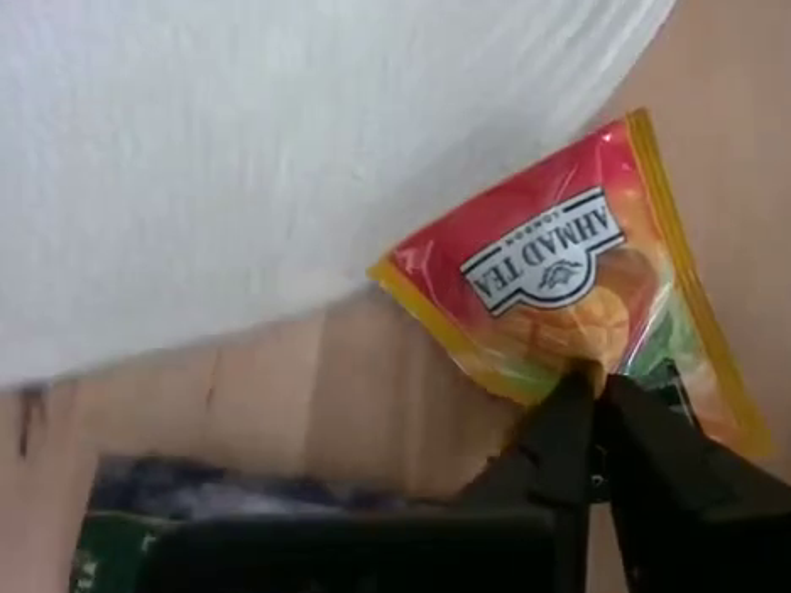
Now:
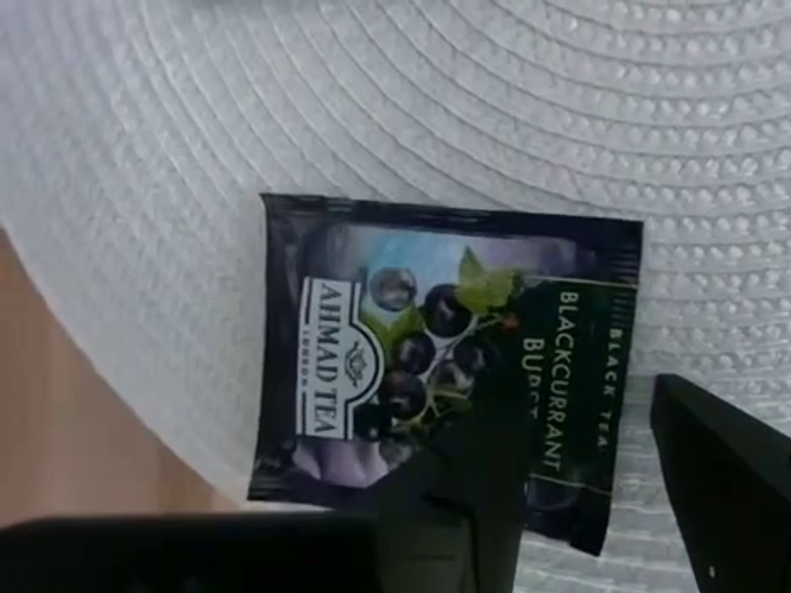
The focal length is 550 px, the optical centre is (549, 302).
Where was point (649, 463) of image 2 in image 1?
moved
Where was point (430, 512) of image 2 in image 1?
on the gripper
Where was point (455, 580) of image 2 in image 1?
on the gripper
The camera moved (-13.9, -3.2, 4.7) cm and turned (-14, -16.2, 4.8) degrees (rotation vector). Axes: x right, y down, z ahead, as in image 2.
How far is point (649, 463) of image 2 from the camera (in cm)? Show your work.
Same point in image 1: it moved, so can't triangulate
Estimated depth ~ 9.3 cm
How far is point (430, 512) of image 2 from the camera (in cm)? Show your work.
Same point in image 1: it moves with the camera, so can't triangulate
Estimated depth ~ 5.6 cm
